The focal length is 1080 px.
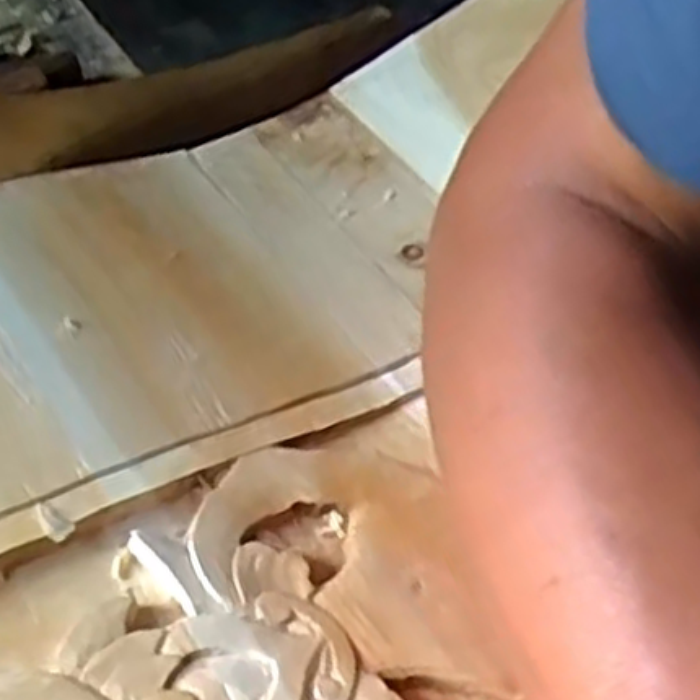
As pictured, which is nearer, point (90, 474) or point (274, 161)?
point (90, 474)

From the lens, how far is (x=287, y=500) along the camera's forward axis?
30.5 centimetres

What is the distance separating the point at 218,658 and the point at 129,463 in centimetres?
6.5

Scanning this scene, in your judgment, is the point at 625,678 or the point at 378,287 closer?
the point at 625,678

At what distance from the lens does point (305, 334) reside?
36.1 cm

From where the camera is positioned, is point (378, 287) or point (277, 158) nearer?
point (378, 287)

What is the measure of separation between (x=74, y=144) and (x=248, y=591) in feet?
0.690

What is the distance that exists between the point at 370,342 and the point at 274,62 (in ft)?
0.555

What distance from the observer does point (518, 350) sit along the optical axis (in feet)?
0.876

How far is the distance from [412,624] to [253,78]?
0.891 feet

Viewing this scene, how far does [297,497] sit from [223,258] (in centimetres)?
10.5

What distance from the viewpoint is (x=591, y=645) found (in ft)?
0.723

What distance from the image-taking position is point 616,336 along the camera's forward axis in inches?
10.27

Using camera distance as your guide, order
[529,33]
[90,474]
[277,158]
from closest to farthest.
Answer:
[90,474] < [277,158] < [529,33]

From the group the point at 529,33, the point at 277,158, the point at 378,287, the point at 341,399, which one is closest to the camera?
the point at 341,399

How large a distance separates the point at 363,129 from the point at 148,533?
0.216m

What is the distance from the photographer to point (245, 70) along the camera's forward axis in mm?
470

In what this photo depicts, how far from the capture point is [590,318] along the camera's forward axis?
0.263 meters

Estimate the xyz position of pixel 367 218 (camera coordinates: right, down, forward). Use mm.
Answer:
(5, -48, 413)

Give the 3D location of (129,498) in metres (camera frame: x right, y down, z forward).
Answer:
(-0.060, 0.040, 0.288)

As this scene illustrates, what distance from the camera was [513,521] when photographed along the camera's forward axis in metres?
0.244

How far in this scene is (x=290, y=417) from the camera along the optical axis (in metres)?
0.329

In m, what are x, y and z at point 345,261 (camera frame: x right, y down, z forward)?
(-0.002, -0.031, 0.389)
